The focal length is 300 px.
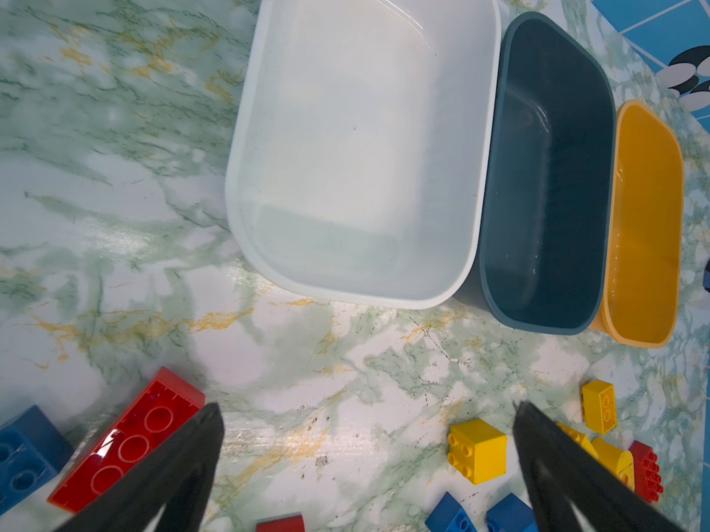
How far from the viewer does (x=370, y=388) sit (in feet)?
0.823

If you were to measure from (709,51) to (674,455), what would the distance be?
2.007 ft

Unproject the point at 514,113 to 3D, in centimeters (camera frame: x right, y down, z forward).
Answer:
(17.3, -15.5, 30.7)

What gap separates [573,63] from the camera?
0.871 ft

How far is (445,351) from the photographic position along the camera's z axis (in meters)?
0.282

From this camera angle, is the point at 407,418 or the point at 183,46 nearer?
the point at 183,46

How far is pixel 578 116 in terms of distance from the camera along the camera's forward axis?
0.301 metres

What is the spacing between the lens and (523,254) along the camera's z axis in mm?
318

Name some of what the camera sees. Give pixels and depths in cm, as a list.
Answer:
- white tub [245,138]: 14.3 cm

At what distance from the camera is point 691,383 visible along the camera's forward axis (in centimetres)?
51.0

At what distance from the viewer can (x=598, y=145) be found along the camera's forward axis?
28.7 centimetres

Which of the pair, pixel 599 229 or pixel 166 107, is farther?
pixel 599 229

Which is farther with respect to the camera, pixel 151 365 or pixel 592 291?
pixel 592 291

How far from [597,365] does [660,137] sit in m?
0.279

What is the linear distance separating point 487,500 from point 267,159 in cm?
36.3

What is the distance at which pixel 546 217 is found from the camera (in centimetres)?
32.3

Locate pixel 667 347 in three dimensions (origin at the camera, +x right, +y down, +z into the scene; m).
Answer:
(0.508, 0.125, 0.471)

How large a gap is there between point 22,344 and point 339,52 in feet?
0.853
